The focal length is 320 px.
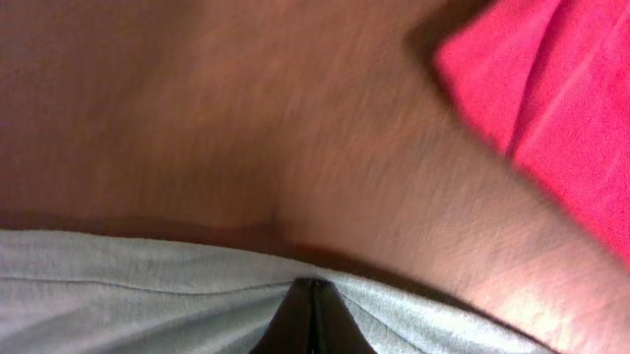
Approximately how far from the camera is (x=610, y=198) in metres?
0.090

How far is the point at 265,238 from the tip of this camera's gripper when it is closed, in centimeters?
2.1

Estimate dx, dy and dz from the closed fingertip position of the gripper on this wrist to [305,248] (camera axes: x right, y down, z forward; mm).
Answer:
(-2, -13, 3)

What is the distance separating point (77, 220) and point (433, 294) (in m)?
0.114

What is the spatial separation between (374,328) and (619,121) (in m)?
0.090

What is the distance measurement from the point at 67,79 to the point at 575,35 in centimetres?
14.7

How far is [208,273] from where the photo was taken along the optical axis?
0.098m

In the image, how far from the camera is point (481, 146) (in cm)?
9.6

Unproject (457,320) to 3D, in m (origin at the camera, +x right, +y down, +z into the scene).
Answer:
(0.044, 0.044, 0.096)

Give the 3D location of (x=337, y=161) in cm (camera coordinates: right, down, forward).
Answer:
(0.8, -0.4, 9.8)

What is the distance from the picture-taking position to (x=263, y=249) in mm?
98

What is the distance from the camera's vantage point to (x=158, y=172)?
9.9 cm

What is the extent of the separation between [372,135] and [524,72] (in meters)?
0.044

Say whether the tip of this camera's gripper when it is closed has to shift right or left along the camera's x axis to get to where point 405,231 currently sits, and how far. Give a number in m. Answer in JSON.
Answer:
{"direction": "right", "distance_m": 0.029}

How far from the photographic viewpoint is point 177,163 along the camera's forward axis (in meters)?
0.099

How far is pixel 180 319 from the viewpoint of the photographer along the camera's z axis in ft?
0.328

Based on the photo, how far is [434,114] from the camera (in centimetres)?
9.6

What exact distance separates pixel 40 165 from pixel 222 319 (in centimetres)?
7.6

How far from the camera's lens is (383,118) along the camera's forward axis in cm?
9.7

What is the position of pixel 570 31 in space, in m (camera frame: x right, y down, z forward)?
(0.067, -0.037, 0.082)

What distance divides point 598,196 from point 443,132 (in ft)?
0.153
